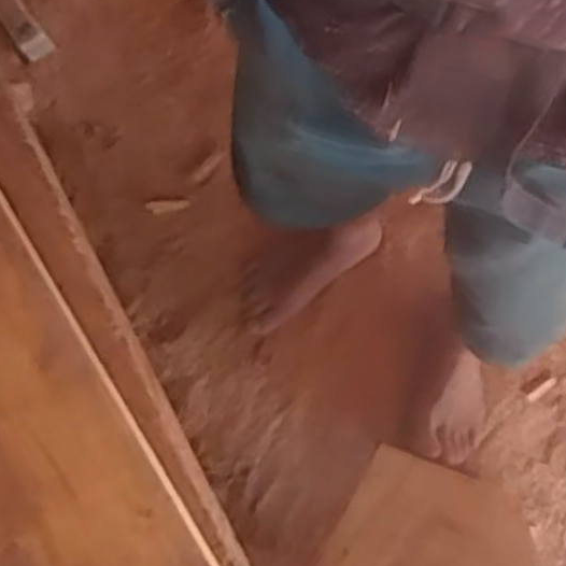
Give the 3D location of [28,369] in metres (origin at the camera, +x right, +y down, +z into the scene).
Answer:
(-0.130, 0.043, 0.461)

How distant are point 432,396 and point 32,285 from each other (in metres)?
0.765

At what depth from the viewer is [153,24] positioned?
4.240 feet

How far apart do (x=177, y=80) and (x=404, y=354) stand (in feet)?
1.730

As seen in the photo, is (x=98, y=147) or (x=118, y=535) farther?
(x=98, y=147)

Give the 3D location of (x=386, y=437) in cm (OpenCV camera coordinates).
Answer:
(14.4, 20.8, 120.2)

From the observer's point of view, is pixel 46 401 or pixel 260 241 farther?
pixel 260 241

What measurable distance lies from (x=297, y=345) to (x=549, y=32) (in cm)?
95.4

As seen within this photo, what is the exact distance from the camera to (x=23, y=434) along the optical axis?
452mm

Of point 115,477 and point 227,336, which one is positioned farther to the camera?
point 227,336

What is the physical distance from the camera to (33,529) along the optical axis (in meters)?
0.440

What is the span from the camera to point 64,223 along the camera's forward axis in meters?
0.517

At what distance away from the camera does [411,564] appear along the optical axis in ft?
2.319

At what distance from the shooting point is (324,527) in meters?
1.151

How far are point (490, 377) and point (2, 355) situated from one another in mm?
839

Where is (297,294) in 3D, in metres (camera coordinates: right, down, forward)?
(0.022, 0.014, 1.232)

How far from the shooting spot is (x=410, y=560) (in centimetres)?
71.3

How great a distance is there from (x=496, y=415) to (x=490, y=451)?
4.7 cm

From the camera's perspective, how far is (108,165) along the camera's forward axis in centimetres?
125.0

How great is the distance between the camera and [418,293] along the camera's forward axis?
1242 millimetres

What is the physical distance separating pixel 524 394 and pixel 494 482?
0.125 metres
